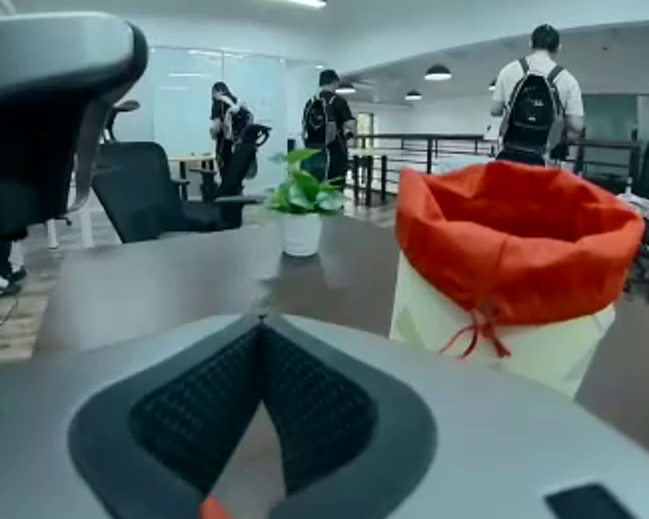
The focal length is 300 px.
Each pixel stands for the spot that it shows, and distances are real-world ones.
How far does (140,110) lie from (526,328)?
14.933 ft

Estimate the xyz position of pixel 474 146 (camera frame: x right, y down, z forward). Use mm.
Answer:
(2270, -1534, 4099)

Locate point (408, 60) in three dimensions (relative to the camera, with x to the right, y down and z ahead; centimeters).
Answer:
(138.5, -287.0, 384.2)

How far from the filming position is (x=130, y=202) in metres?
0.966

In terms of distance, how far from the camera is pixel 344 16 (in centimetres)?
415.3

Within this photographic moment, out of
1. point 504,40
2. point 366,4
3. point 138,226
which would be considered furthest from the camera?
point 366,4

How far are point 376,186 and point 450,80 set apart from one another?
2.406 metres

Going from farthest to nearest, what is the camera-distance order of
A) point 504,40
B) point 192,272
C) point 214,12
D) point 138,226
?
point 214,12 → point 504,40 → point 138,226 → point 192,272

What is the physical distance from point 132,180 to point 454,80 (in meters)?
5.429

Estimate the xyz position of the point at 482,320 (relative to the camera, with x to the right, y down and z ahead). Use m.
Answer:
(0.094, 0.039, 0.181)

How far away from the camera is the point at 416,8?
10.565 feet

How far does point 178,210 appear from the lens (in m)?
1.258

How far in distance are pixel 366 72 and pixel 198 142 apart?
10.246ft

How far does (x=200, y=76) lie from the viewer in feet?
11.789

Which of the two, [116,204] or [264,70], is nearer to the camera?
[116,204]

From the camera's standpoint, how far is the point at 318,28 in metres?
4.389

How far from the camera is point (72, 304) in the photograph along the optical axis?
15.38 inches

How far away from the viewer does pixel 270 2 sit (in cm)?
370.5

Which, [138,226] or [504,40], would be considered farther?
[504,40]

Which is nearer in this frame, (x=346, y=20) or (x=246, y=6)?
(x=246, y=6)

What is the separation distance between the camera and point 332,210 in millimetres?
613

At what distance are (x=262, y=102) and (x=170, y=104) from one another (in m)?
1.528

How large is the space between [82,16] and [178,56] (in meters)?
4.696
